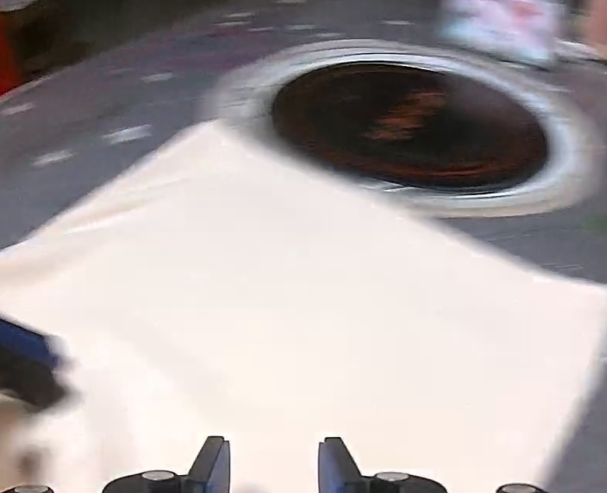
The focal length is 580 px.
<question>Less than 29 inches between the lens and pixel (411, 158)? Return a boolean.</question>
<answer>True</answer>
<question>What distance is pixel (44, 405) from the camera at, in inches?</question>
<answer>8.3</answer>
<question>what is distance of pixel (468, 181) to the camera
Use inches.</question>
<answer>14.6</answer>
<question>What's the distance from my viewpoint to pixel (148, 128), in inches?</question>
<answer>16.5</answer>
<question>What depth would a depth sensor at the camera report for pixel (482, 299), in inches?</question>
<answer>10.6</answer>
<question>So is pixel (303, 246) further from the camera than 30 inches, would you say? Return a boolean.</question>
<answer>False</answer>
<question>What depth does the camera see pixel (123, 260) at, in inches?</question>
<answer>11.3</answer>
